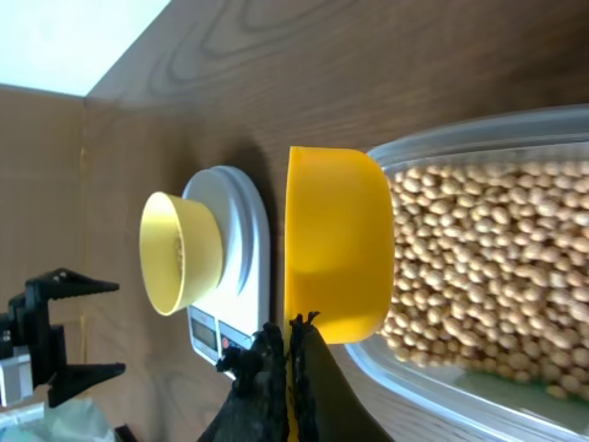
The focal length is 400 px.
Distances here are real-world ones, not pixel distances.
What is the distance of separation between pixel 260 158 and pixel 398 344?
0.811 ft

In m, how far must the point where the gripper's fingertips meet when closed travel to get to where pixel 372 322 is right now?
0.035

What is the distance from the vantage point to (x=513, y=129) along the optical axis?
15.0 centimetres

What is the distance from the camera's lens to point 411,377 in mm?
184

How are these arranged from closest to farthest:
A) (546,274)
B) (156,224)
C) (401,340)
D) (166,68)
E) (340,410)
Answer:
(340,410) → (546,274) → (401,340) → (156,224) → (166,68)

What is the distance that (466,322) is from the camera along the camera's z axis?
183 millimetres

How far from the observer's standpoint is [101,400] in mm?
926

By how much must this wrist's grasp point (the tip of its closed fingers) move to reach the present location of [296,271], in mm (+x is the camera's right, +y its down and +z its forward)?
(5, -20, 16)

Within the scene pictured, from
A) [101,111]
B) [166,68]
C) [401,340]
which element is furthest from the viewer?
[101,111]

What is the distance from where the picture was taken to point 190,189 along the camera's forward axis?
43.1 centimetres

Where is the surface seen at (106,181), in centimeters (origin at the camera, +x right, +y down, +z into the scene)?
(-42.0, -8.9, 86.6)

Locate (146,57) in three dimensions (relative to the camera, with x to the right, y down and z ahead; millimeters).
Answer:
(-249, -276, 654)

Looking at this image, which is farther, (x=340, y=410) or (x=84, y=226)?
(x=84, y=226)

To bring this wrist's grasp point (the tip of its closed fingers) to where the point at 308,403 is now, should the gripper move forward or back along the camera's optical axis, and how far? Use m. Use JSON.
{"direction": "back", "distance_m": 0.029}

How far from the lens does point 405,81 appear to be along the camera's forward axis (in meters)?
0.265

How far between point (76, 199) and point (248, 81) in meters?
0.830

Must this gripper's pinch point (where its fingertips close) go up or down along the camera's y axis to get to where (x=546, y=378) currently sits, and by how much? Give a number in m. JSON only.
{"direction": "down", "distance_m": 0.029}

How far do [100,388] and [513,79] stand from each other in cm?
104.6

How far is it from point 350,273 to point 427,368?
10.0 cm

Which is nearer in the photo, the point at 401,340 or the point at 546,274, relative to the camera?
the point at 546,274

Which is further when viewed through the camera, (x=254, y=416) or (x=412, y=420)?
(x=412, y=420)

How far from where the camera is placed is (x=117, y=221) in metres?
0.799

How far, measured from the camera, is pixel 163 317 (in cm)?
60.2

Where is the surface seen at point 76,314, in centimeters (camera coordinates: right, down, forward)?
(-59.1, 25.5, 105.1)

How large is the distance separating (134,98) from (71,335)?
70.6 centimetres

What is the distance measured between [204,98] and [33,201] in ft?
2.442

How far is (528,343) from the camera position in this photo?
6.69 inches
